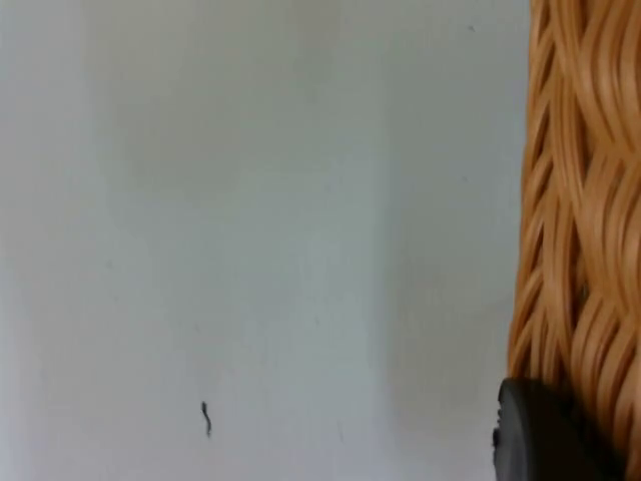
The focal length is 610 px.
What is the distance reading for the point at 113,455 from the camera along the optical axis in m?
0.195

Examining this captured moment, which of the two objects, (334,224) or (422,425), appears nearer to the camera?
(334,224)

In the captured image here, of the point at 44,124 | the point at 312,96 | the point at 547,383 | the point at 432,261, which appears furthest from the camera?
the point at 432,261

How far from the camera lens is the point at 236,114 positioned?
182mm

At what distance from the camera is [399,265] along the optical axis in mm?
224

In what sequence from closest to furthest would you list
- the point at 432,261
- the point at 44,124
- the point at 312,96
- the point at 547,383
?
the point at 547,383 → the point at 44,124 → the point at 312,96 → the point at 432,261

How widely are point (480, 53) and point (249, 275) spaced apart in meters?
0.114

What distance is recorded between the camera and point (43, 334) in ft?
0.578

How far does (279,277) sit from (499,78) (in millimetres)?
110

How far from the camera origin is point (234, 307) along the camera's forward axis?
19.8 cm

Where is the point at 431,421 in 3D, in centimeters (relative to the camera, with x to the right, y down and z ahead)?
(4.4, 6.9, 25.2)

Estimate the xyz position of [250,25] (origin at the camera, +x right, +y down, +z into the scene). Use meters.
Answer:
(-0.021, -0.065, 0.179)

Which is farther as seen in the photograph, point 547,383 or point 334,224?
point 334,224

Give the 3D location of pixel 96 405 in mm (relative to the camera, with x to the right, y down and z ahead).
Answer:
(-69, 47, 188)

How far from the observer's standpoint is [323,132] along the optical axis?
0.197 metres

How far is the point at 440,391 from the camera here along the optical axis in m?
0.250

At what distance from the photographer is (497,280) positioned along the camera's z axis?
24.7cm

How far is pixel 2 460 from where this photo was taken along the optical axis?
0.180 m

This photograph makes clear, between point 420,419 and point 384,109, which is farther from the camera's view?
point 420,419

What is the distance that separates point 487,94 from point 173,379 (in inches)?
5.87

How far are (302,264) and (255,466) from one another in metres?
0.075

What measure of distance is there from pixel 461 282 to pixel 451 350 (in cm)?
2.9
